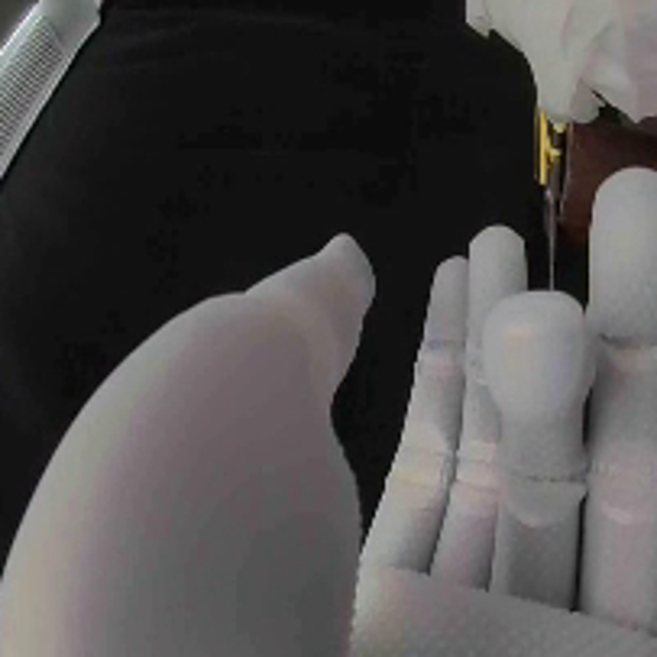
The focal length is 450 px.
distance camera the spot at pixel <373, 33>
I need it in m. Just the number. 0.950
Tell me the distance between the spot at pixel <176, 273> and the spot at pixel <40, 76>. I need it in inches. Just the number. 35.8
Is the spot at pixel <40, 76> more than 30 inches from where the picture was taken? yep
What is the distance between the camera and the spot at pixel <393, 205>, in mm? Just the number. 783
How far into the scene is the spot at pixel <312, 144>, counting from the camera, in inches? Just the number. 34.1
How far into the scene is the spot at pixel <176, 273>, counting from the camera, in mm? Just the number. 807
